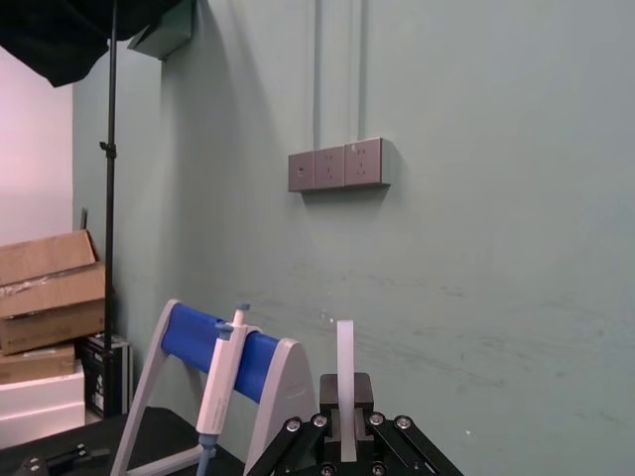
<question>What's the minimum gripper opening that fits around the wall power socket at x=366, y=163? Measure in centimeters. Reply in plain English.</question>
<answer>In reality, the wall power socket at x=366, y=163 is 8.6 centimetres wide.</answer>
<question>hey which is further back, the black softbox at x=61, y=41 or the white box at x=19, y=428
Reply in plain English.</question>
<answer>Of the black softbox at x=61, y=41 and the white box at x=19, y=428, the one with the larger depth is the white box.</answer>
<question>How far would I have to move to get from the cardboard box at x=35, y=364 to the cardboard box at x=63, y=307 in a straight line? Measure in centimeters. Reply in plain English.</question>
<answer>The cardboard box at x=35, y=364 and the cardboard box at x=63, y=307 are 22.8 centimetres apart.</answer>
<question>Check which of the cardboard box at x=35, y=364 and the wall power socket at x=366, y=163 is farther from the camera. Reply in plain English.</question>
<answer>Checking the cardboard box at x=35, y=364 against the wall power socket at x=366, y=163, the farther from the camera turns out to be the cardboard box.</answer>
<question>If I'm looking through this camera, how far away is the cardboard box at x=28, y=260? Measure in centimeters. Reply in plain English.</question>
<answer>The cardboard box at x=28, y=260 is at a depth of 154.5 centimetres.</answer>
